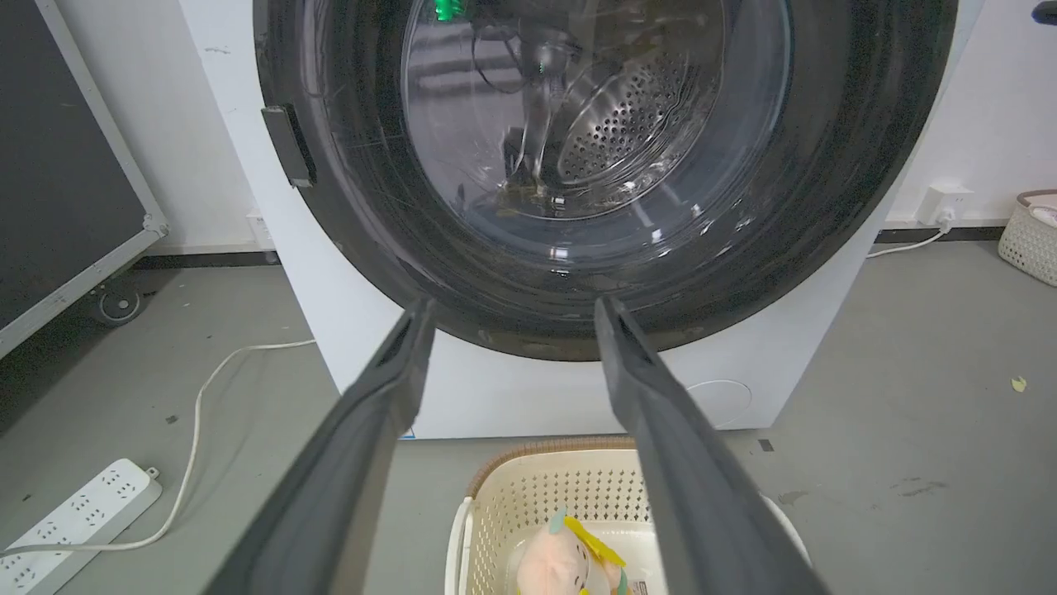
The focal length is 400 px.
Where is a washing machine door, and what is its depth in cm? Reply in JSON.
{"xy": [835, 207], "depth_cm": 31.9}
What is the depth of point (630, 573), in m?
0.46
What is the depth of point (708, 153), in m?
0.38
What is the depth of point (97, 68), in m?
0.76
